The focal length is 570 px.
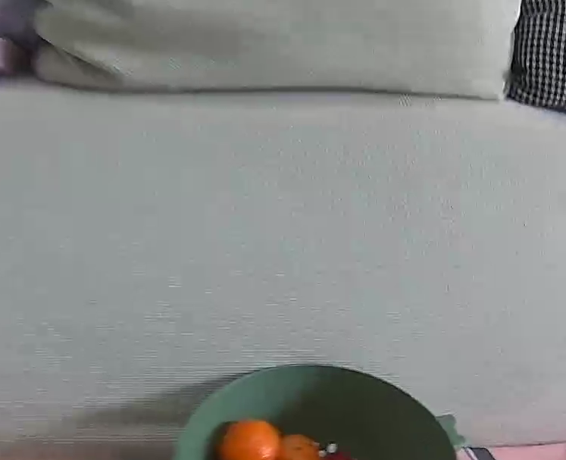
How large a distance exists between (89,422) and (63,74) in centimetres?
29.1

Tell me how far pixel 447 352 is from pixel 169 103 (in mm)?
306

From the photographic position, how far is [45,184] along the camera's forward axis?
398 millimetres

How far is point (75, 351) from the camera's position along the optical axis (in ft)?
1.34

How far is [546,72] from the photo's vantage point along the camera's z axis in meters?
0.50

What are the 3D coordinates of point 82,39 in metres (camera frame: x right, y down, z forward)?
(-0.156, -0.158, 0.413)

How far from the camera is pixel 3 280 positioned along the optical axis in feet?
1.29

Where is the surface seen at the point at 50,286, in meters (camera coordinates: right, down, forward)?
(-0.176, 0.038, 0.400)

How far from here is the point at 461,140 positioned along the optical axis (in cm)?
45.8

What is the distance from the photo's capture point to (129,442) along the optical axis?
17.00 inches

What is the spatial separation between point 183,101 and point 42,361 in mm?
233

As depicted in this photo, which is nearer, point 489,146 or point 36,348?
point 36,348

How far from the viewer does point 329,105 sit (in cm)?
45.1

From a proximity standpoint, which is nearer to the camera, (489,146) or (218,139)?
(218,139)

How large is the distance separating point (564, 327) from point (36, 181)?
0.47 meters

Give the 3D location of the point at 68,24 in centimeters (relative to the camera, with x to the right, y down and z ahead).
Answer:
(-16.7, -17.2, 41.0)

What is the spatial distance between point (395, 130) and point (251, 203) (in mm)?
133

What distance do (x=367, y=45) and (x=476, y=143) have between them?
4.83 inches

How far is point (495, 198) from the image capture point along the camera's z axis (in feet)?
1.49

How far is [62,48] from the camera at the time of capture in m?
0.42

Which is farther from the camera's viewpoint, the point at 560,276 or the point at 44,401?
the point at 560,276
